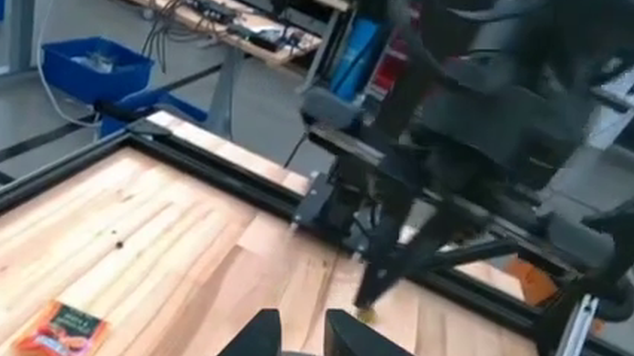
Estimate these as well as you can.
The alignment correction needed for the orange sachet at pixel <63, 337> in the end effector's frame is 7.9 in to the left and 7.1 in down.
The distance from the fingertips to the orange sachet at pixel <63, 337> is 16.1 in.
